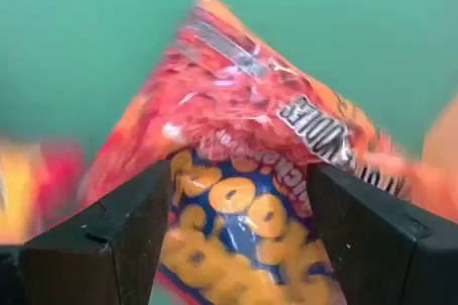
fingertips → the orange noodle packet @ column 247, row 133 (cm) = 1.7
